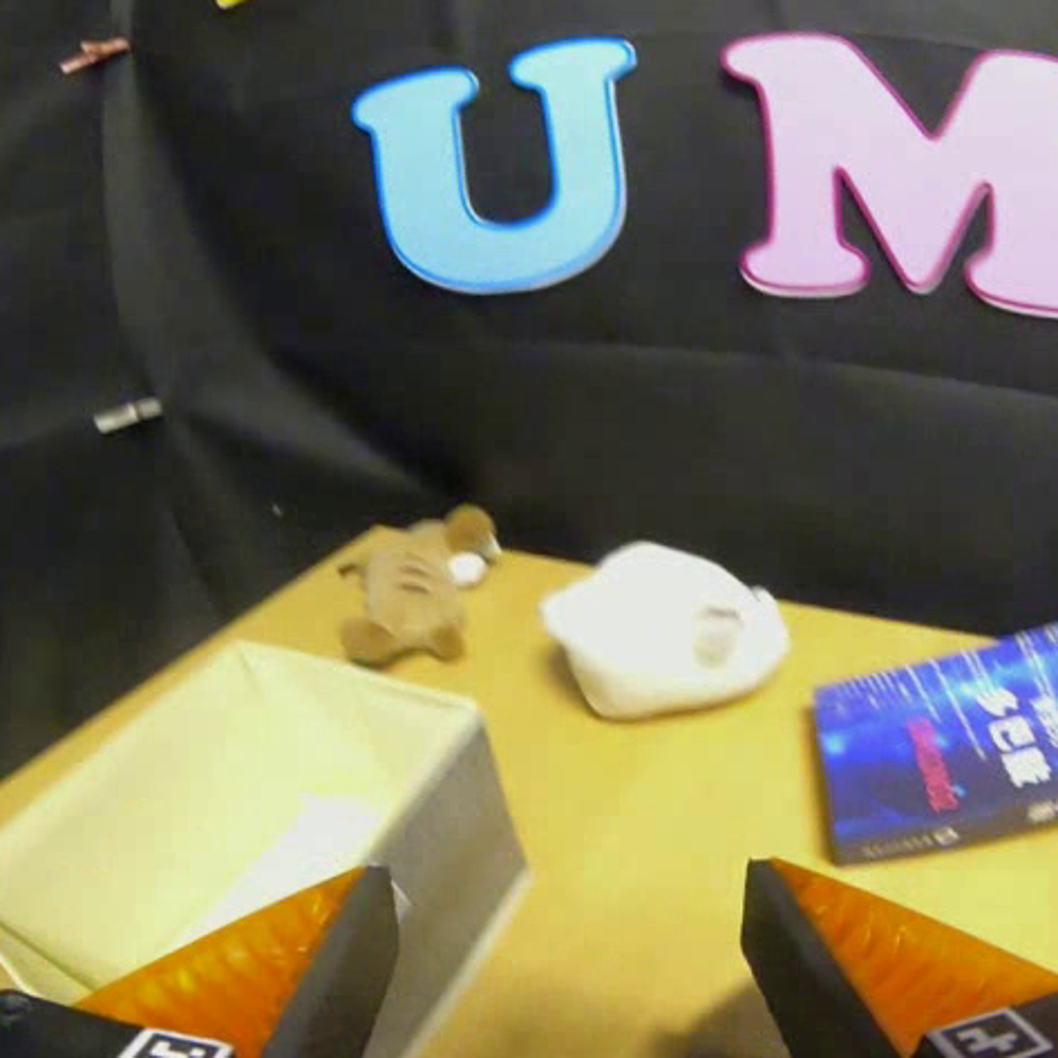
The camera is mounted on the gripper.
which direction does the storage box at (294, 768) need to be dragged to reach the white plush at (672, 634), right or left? Right
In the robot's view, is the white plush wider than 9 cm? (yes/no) Yes
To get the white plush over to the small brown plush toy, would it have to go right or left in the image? Left
